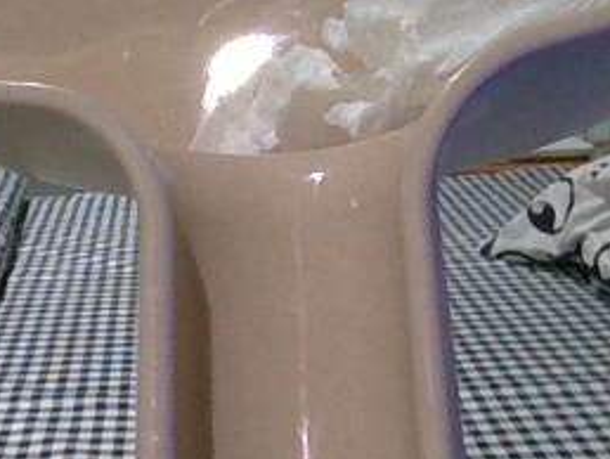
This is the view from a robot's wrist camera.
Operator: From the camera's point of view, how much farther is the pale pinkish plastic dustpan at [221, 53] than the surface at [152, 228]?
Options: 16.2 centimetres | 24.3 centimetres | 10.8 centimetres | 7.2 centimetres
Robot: 7.2 centimetres
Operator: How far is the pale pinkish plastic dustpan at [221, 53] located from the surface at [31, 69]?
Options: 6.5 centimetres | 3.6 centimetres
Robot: 3.6 centimetres
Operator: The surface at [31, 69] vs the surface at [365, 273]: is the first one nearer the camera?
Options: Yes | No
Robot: No
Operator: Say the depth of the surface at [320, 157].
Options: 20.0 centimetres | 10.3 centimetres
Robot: 10.3 centimetres
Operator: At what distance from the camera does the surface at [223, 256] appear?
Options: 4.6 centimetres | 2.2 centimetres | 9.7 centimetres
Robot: 9.7 centimetres
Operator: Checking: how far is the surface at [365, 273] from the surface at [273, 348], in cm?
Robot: 1.2 centimetres
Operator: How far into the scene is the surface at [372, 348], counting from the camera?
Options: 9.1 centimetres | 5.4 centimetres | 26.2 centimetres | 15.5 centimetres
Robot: 9.1 centimetres
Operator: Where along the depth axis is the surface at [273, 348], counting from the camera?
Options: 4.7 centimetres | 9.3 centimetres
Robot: 9.3 centimetres
